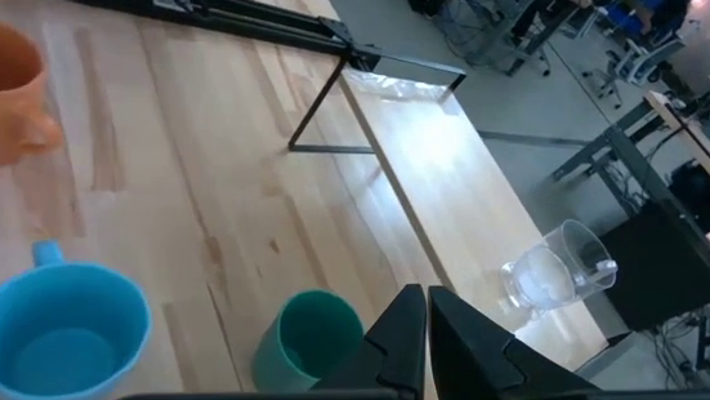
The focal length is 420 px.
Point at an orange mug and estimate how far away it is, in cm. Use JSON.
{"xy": [12, 92], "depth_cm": 31.0}
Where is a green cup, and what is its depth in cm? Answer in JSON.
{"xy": [308, 338], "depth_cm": 40.1}
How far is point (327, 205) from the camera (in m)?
0.561
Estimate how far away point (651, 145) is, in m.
3.049
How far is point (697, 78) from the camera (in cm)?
448.9
